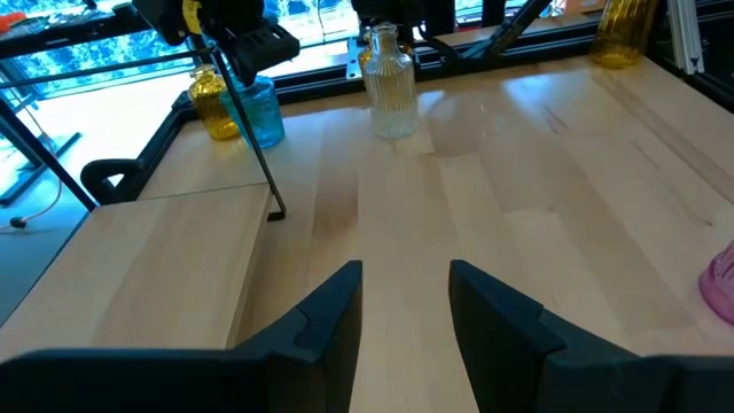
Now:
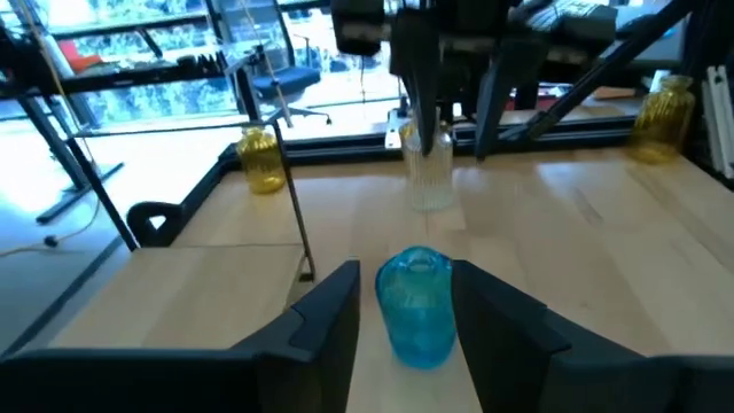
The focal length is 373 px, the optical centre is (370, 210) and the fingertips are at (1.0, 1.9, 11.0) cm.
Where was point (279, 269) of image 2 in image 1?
[245, 209]
